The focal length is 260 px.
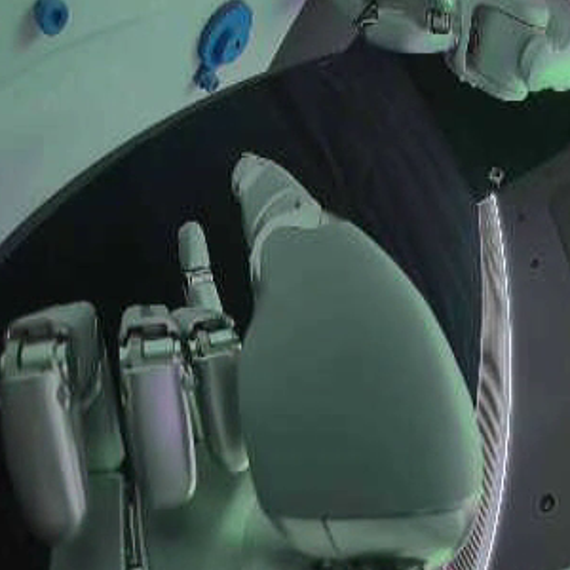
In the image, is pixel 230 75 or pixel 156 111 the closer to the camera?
pixel 156 111

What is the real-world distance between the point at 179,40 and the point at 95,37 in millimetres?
82

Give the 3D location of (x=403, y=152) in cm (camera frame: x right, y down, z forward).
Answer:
(75.9, -66.3, 144.4)

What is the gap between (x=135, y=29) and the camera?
0.382 ft

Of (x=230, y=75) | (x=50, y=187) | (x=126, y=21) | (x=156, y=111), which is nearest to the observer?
(x=126, y=21)

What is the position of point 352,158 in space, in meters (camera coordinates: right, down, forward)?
(0.306, -0.450, 1.069)

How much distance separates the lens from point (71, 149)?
141mm

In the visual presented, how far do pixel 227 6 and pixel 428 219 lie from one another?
1.552 metres

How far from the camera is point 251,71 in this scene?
0.311 m

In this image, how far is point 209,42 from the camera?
17.9 centimetres

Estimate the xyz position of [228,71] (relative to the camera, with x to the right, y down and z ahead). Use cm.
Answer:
(-6.5, -20.8, 26.2)

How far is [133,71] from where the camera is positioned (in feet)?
0.474

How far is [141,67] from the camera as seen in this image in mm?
148

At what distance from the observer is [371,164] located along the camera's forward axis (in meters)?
1.156

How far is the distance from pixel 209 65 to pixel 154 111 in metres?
0.065

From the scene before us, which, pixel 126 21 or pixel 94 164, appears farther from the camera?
pixel 94 164

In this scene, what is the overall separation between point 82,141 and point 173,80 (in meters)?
0.096

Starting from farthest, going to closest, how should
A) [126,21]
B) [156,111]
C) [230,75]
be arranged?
[230,75] → [156,111] → [126,21]

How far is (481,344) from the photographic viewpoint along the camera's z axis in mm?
1487

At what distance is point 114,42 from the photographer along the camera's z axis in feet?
0.363

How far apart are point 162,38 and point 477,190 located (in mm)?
3203

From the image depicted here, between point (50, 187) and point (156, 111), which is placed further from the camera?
point (156, 111)

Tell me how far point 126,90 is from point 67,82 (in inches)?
2.29
